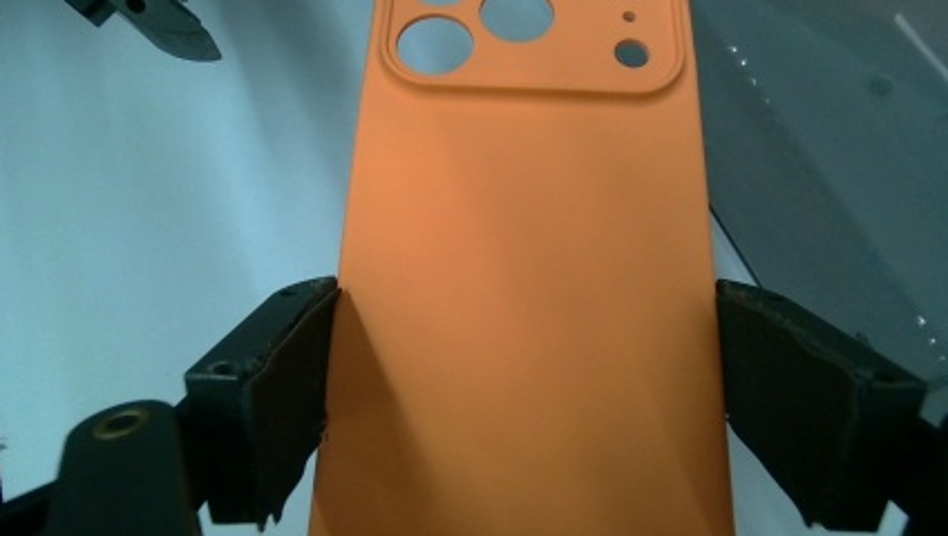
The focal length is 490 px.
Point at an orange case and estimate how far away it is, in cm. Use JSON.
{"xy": [524, 405], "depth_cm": 7.8}
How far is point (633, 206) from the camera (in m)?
0.086
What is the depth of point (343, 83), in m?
0.184
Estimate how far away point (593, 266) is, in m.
0.083
